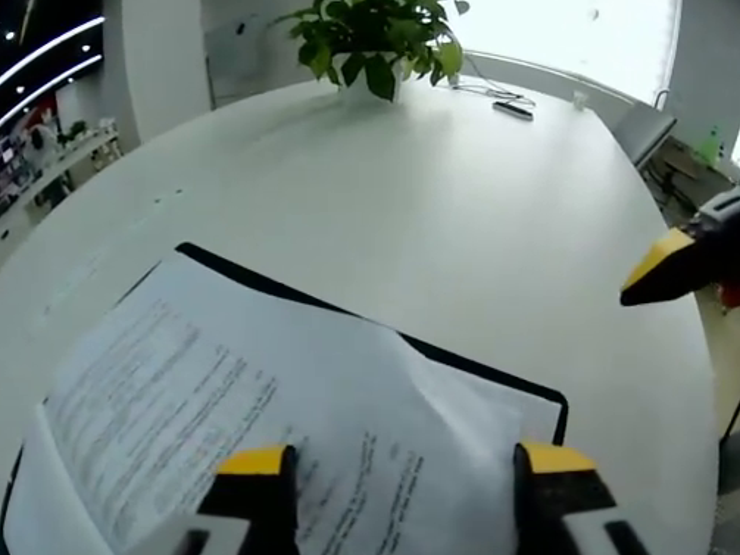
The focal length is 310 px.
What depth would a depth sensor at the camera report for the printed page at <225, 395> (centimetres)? About 13.7 cm from the camera.
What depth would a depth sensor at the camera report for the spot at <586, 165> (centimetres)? About 39.9 cm from the camera.
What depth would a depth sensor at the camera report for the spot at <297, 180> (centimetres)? About 32.3 cm from the camera.
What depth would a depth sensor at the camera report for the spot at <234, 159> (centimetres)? About 39.9 cm from the camera.
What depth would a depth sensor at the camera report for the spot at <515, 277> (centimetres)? About 20.2 cm from the camera.
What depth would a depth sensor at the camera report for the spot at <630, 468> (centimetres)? About 9.5 cm from the camera.
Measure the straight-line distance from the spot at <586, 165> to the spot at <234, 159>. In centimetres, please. Best guess: 54.7 cm.
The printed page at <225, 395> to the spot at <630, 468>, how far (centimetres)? About 21.8 cm apart.
